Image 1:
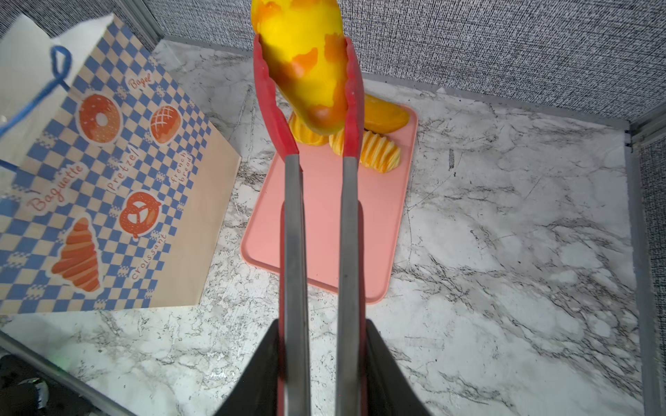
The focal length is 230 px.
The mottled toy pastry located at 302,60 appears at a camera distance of 120 millimetres.
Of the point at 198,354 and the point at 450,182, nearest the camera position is the point at 198,354.
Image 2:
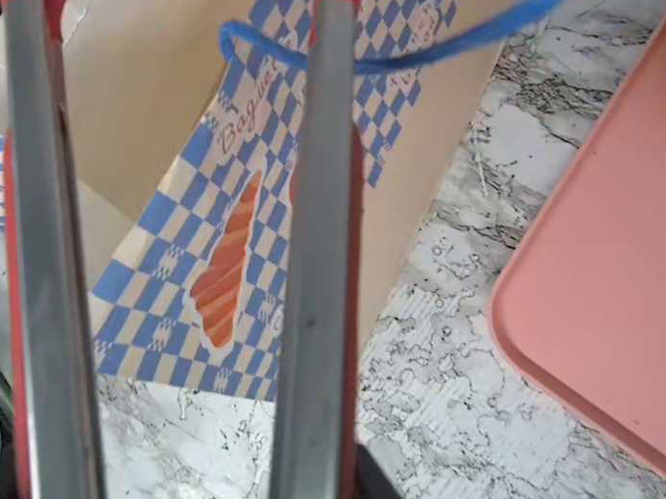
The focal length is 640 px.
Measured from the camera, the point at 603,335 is 417 millimetres away.
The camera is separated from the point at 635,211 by 424 millimetres.
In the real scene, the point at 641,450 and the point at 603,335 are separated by 55 millimetres, point to point.
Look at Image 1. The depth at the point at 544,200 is 413 millimetres.
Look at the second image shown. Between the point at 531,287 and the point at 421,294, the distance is 63 millimetres.
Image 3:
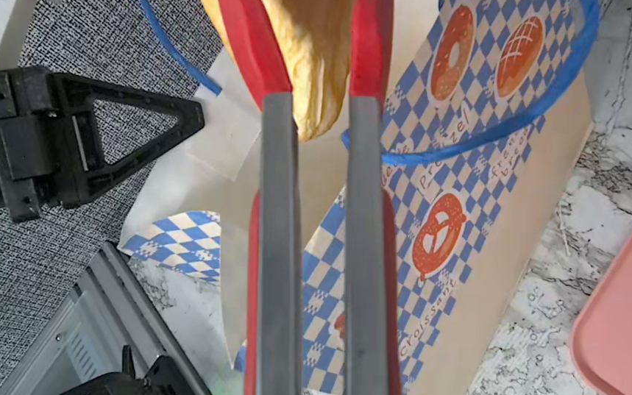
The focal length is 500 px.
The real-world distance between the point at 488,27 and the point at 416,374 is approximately 217 millimetres.
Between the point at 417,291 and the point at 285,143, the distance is 232 millimetres.
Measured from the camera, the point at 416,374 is 342 millimetres away.
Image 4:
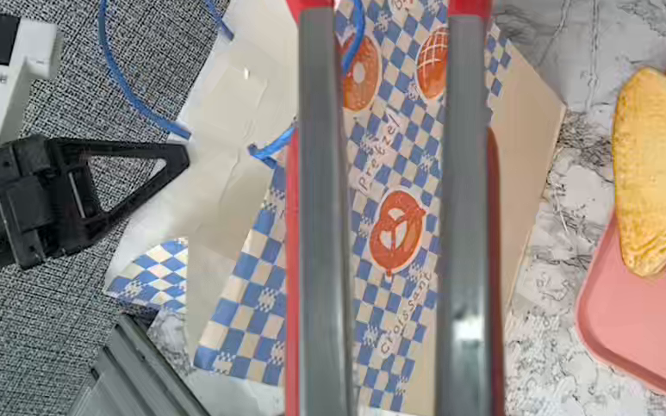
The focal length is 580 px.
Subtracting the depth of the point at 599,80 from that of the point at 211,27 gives 273 millimetres.
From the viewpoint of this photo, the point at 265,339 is 338 millimetres away.
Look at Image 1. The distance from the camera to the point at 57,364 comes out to 398 millimetres.
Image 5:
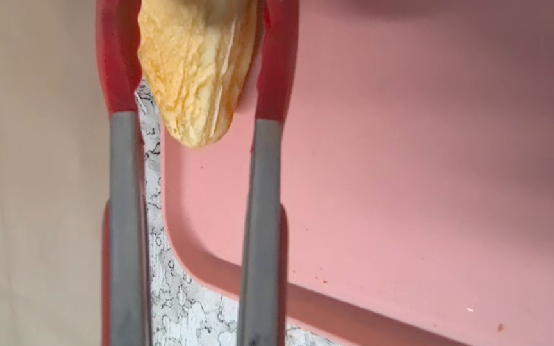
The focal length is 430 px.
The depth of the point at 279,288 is 81 millimetres.
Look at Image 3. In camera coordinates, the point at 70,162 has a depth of 258 millimetres.
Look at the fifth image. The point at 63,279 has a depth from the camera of 233 millimetres.
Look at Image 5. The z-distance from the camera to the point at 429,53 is 152 millimetres.
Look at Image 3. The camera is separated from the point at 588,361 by 383 millimetres.
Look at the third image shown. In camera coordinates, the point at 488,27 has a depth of 275 millimetres.
